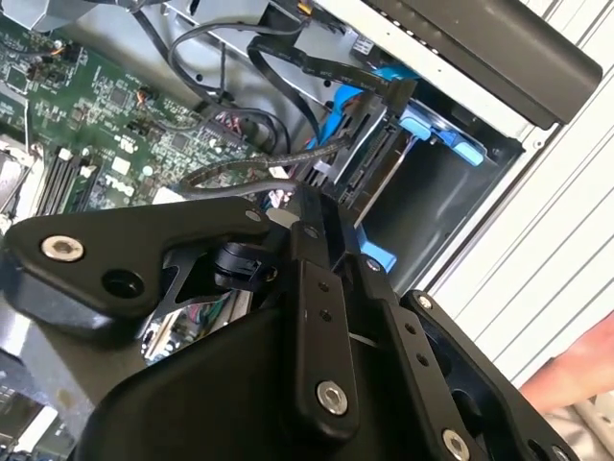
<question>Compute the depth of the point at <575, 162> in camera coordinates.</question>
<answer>13.6 inches</answer>
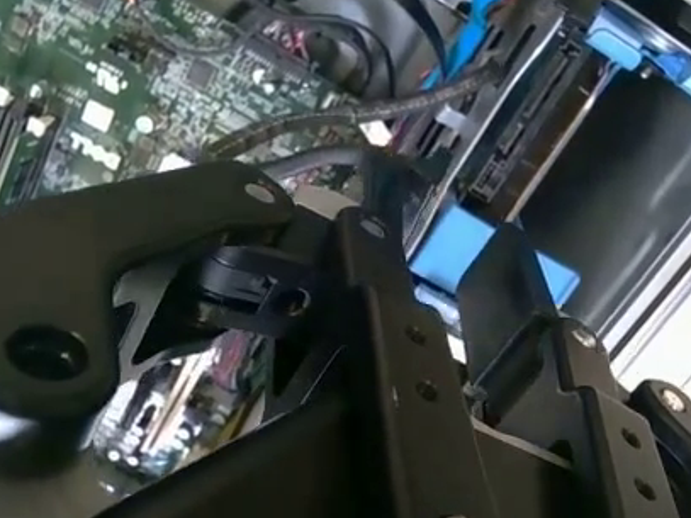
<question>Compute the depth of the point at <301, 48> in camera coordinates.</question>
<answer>12.7 inches</answer>
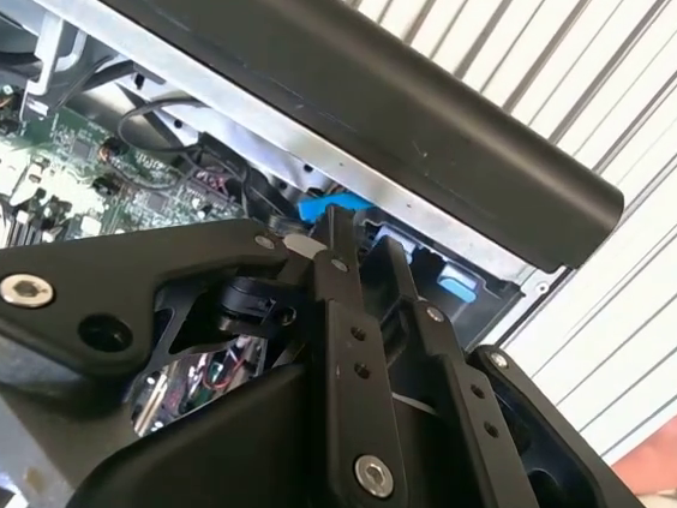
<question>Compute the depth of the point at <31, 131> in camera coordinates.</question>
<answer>12.9 inches</answer>
